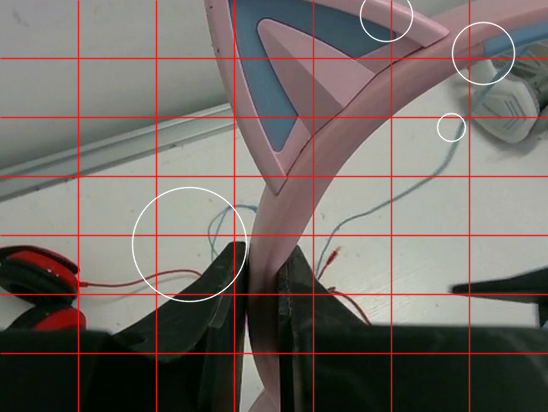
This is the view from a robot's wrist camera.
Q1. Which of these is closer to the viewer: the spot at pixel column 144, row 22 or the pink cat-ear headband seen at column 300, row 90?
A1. the pink cat-ear headband seen at column 300, row 90

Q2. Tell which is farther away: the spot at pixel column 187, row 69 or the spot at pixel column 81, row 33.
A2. the spot at pixel column 187, row 69

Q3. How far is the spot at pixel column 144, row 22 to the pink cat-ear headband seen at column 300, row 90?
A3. approximately 0.512 metres

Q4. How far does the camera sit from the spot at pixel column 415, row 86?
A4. approximately 0.103 metres

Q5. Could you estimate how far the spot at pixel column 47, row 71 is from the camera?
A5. approximately 0.546 metres

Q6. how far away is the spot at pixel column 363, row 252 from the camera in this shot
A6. approximately 0.650 metres

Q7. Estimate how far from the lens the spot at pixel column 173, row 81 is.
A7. approximately 0.661 metres

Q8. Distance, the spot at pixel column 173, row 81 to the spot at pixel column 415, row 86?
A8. approximately 0.605 metres

